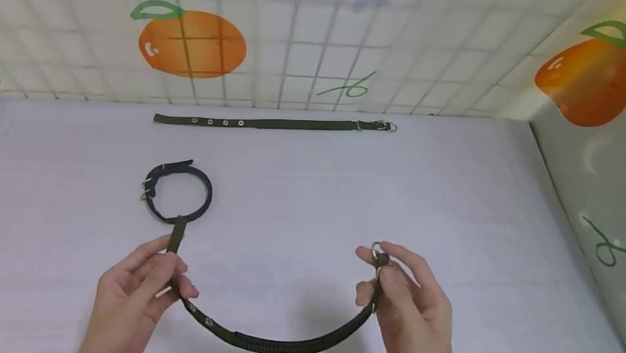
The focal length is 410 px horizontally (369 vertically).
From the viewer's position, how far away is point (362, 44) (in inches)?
23.45

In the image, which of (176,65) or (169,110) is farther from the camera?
(169,110)

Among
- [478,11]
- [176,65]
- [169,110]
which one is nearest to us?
[478,11]

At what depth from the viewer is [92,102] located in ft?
2.37

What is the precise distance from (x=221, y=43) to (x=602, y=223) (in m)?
0.62

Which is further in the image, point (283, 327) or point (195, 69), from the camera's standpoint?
point (195, 69)

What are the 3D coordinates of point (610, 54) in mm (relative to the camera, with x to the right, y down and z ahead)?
(418, -192, 610)

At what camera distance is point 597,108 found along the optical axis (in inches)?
25.69

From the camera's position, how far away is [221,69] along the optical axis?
0.64 metres

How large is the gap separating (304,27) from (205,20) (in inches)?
5.41

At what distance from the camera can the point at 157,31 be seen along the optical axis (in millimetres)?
546

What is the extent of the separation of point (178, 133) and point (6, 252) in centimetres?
31.5

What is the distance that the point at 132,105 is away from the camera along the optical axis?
2.384ft

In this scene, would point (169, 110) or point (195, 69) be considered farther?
point (169, 110)

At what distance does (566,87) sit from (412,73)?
0.804 ft

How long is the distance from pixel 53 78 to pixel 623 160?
871mm

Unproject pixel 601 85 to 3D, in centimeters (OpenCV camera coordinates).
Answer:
(42.0, -15.1, 63.7)

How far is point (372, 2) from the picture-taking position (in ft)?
1.68

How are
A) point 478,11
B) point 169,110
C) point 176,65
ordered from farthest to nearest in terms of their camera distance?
point 169,110, point 176,65, point 478,11

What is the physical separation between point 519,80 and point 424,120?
6.63 inches

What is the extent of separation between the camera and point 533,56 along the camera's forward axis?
2.121 feet

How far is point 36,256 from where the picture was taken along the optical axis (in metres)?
0.57

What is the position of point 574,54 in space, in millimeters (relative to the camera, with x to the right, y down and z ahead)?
(389, -205, 643)
